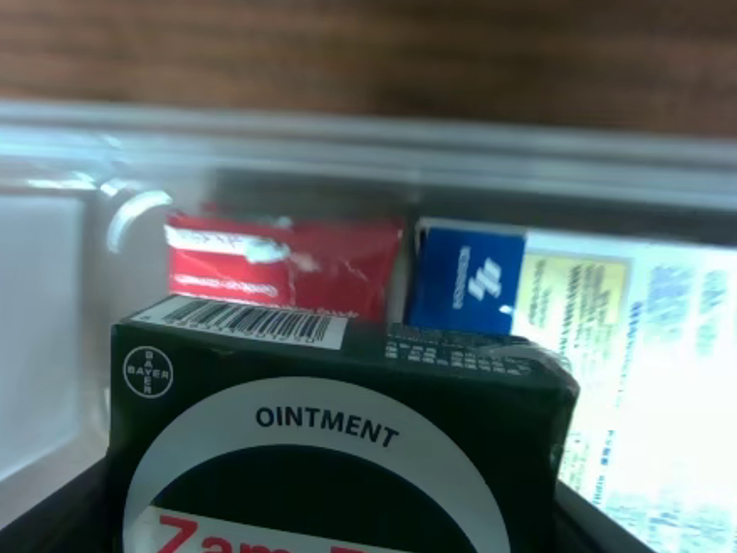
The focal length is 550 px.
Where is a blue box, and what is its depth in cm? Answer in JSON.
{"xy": [467, 258], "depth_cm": 15.6}
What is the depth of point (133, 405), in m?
0.076
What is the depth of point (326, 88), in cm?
18.4
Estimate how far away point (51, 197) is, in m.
0.211
